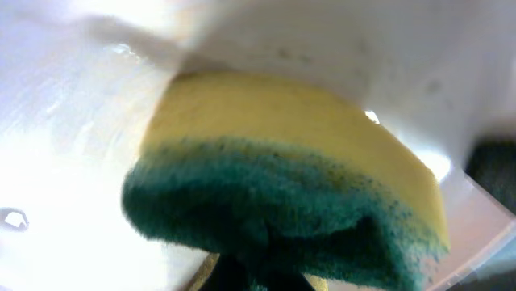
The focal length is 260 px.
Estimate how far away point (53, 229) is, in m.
0.086
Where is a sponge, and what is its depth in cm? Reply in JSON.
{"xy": [215, 184], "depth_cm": 7.3}
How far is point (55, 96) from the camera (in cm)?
6.4
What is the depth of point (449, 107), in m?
0.086
